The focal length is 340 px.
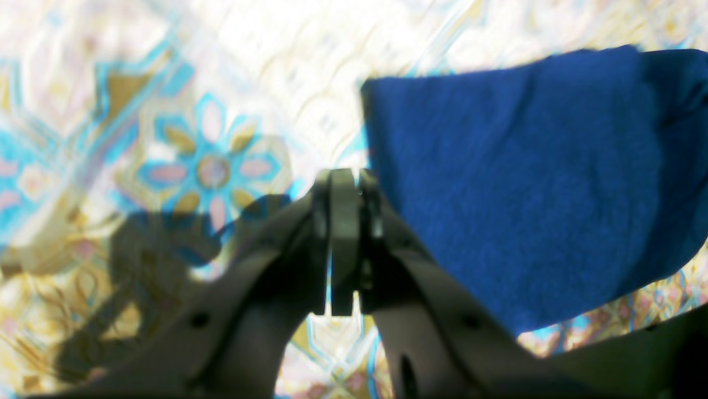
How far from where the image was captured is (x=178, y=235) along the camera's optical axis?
0.166m

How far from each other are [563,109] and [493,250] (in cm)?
11.3

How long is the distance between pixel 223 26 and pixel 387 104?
0.311 feet

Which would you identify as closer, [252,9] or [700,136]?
[252,9]

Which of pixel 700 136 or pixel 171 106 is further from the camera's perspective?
pixel 700 136

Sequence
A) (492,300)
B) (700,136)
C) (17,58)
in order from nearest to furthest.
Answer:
(17,58) → (492,300) → (700,136)

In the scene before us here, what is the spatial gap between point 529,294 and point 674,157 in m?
0.176

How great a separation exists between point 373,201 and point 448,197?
0.445 ft

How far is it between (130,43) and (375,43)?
123 millimetres

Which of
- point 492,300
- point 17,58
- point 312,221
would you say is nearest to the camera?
point 312,221

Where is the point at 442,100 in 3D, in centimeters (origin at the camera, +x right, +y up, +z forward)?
(5.5, 6.1, 21.5)

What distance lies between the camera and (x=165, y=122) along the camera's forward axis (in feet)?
0.531

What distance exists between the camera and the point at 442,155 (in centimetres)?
21.9

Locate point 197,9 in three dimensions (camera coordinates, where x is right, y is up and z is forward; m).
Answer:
(-0.075, 0.091, 0.165)

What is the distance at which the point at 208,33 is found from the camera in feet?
0.548

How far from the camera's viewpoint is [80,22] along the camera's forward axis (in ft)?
0.486

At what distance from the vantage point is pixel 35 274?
146 mm

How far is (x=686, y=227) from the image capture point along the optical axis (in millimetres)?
297

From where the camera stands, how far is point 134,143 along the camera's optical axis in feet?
0.517

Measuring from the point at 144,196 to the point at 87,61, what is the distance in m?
0.063

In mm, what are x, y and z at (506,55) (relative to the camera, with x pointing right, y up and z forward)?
(100, 95, 231)

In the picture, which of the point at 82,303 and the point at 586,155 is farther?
the point at 586,155

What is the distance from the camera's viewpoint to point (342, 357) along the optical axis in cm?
20.1
